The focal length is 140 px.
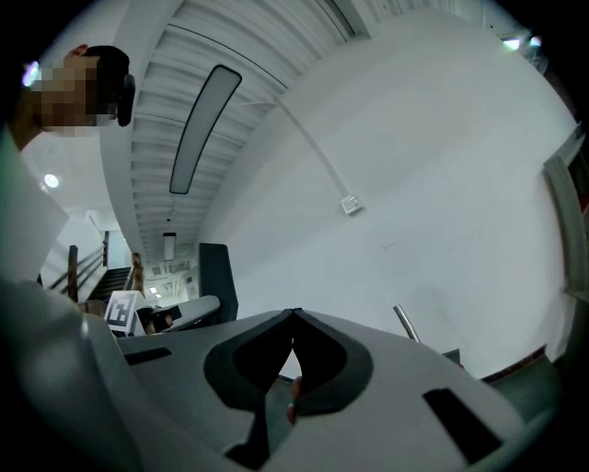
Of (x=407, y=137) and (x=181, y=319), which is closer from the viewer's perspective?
(x=181, y=319)

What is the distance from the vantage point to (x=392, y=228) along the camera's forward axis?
58.5 centimetres

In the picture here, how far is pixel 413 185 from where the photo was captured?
0.510m

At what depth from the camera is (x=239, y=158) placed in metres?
1.453

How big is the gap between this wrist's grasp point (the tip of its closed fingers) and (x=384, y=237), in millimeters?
678

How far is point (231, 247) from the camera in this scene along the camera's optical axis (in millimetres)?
1559

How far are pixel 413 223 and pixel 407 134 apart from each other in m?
0.466

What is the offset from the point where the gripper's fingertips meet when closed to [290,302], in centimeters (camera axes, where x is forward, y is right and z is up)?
(89.4, -2.1, -45.5)

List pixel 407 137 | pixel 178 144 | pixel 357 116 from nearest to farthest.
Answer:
pixel 407 137
pixel 357 116
pixel 178 144

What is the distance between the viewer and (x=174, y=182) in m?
1.016

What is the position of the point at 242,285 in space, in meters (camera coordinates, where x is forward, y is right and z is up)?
(1.435, -0.570, -0.541)

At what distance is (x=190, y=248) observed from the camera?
2902mm

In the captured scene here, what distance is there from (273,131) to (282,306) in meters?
1.543

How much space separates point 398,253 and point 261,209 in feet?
3.426

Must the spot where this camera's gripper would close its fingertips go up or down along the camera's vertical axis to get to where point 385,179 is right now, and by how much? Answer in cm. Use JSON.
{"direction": "up", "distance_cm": 34.0}

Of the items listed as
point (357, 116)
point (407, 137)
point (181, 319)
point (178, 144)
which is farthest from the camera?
point (178, 144)

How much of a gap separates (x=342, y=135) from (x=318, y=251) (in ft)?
2.422

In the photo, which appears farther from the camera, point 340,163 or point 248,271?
point 248,271

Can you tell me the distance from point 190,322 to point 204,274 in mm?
93

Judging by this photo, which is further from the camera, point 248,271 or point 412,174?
point 248,271

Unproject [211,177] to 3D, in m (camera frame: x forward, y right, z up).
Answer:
(1.637, -1.125, 0.802)

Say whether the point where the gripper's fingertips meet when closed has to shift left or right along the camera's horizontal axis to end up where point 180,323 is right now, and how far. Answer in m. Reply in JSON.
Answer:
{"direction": "left", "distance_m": 0.148}

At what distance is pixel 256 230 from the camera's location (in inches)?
48.83

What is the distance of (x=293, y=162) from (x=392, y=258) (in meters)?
0.894

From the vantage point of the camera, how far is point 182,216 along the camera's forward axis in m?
1.975

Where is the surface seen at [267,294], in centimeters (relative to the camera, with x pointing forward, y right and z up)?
(116.8, -23.7, -51.7)

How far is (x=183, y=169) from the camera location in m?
0.964
